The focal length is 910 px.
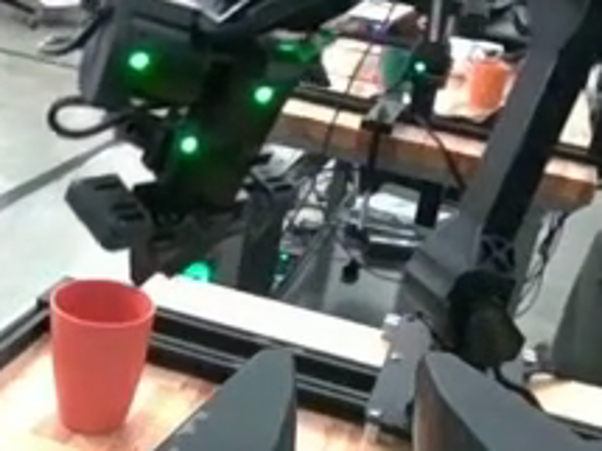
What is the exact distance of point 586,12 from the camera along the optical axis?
0.617 meters

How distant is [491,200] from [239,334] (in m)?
0.294

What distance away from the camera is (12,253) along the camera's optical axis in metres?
2.962

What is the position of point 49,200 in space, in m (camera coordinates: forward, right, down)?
(3.420, -0.955, -0.094)

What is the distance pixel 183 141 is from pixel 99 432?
266 mm

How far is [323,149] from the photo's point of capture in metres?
1.889

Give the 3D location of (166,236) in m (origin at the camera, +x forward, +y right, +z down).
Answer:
(0.591, -0.088, 0.007)

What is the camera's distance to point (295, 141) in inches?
74.75

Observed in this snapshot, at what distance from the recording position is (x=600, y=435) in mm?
769

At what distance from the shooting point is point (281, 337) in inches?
35.00

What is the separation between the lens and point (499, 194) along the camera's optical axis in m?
0.690

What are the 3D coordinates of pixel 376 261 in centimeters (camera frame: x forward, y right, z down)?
(296.9, 24.5, 12.0)

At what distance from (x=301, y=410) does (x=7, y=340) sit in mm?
256

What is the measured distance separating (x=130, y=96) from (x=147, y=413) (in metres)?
0.301

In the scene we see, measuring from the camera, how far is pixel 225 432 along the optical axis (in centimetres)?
8.0

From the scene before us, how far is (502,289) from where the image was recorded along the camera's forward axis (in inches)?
28.38
